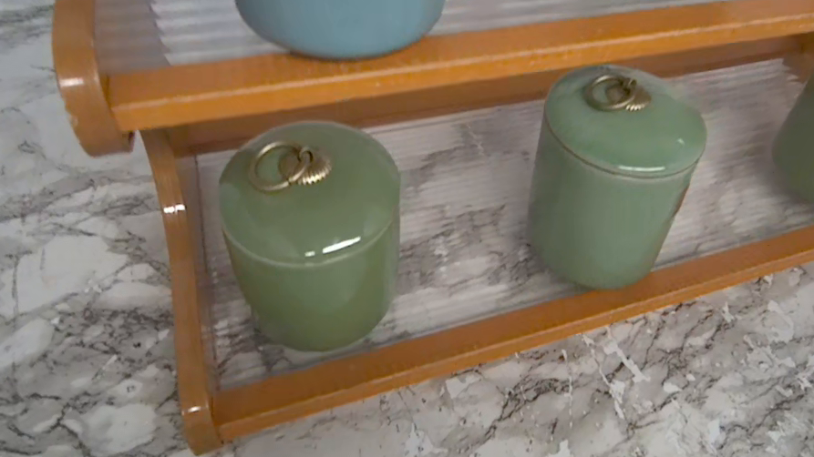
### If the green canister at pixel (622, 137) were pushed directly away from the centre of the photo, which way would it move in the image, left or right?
right

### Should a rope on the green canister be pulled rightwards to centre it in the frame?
no

